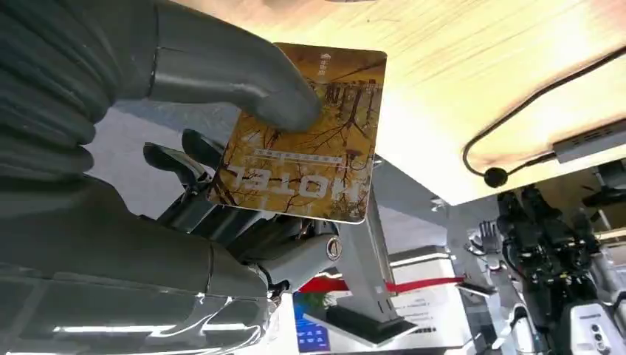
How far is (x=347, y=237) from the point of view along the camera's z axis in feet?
4.630

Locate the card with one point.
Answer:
(302, 137)
